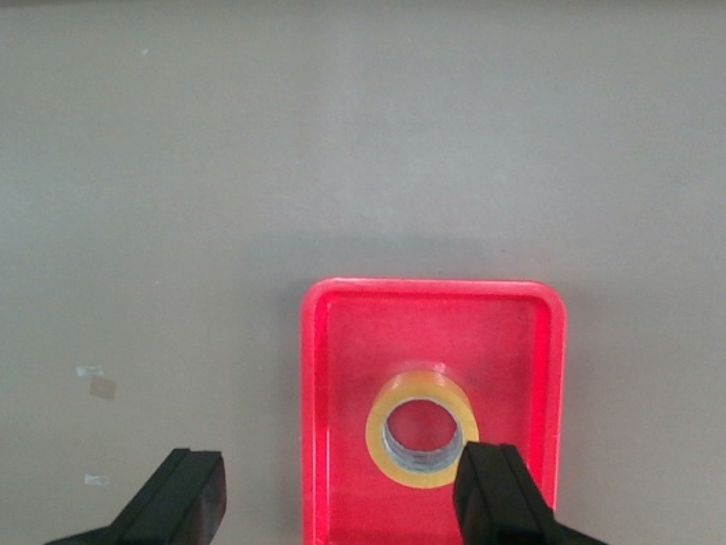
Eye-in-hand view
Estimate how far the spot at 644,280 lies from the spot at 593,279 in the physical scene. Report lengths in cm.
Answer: 5.1 cm
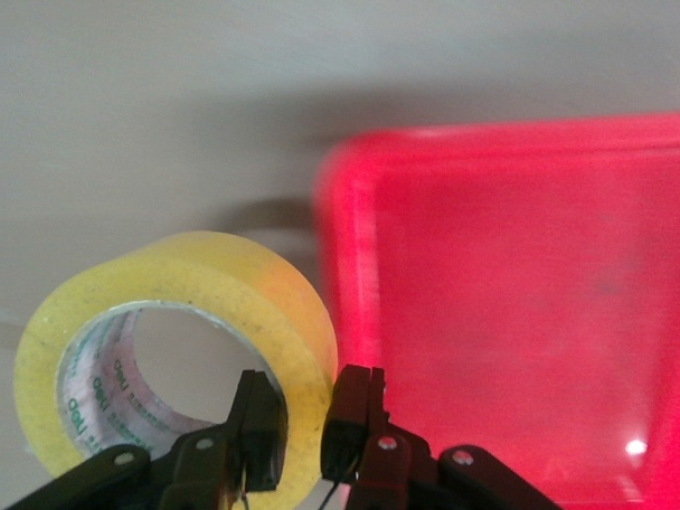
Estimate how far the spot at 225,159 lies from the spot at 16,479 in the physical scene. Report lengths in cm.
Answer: 34.6 cm
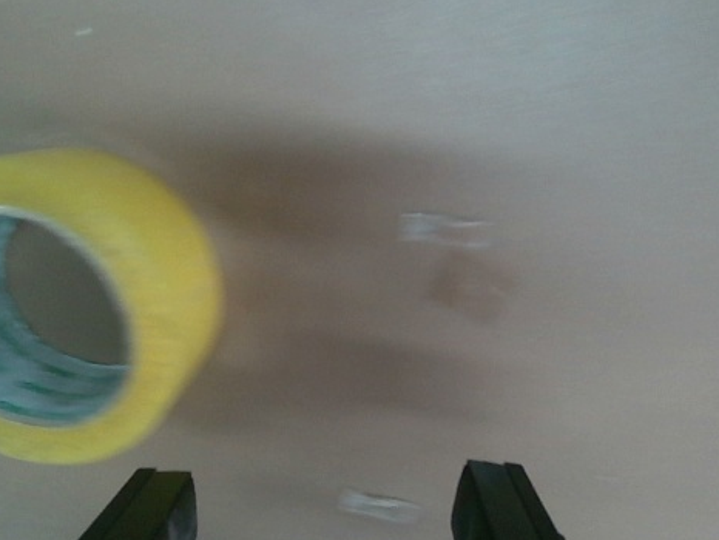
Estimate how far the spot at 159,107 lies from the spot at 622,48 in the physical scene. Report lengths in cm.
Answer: 16.7 cm
